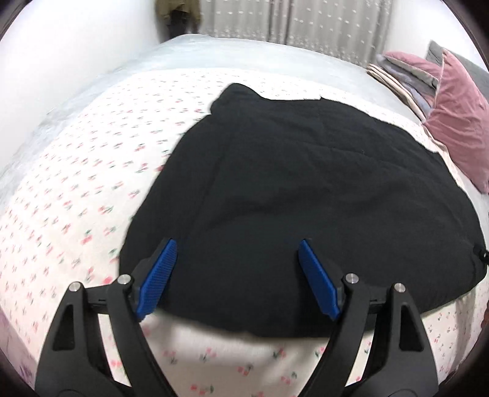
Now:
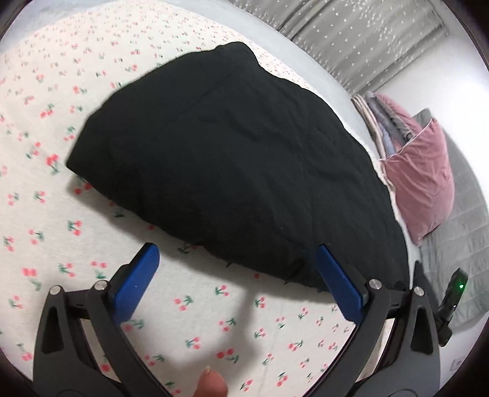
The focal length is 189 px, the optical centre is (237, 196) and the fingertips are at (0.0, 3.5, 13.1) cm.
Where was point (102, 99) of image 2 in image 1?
[129, 214]
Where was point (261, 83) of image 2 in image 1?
[265, 129]
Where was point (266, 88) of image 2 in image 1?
[271, 133]
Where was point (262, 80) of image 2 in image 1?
[266, 123]
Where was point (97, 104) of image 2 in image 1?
[127, 221]
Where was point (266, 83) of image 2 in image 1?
[271, 125]
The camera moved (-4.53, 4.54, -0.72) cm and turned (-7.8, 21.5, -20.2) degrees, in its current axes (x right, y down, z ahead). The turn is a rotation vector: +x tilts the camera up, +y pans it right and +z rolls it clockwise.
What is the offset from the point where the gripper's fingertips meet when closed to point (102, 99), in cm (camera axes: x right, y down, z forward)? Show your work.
Same point in image 1: (129, 214)
Lens distortion: too large to triangulate
Estimated depth ≈ 14.8 cm
Right of the camera ≈ -15.0 cm
Down from the camera ≈ -10.8 cm
From the fingertips = (right, down, depth) - fingertips = (-15.0, -10.8, 14.8) - (0.0, 3.5, 13.1) = (-15.0, -14.3, 1.7) cm
Between the fingers? no
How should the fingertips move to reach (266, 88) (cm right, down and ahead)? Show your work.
Same point in image 1: (271, 133)
Lens distortion: significant, but it mostly cancels in the depth
With the camera's turn undone = (271, 133) rotated by (7.8, -21.5, 20.2) degrees = (226, 109)
Disparity in x = 226 - 266 = -40 px
Pixels from centre = 226 - 237 = -11 px
Depth = (focal length * move right - pixels from centre * move ahead) / disparity = (189 * (-4.53) - (-11) * (-0.72)) / (-40) = (-856.17 - 7.92) / (-40) = -864.09 / (-40) = 21.6 cm
Right of the camera ≈ 3.8 cm
Down from the camera ≈ -14.3 cm
From the fingertips = (right, down, depth) - fingertips = (3.8, -14.3, 21.6) - (0.0, 3.5, 13.1) = (3.8, -17.8, 8.5) cm
Between the fingers? no
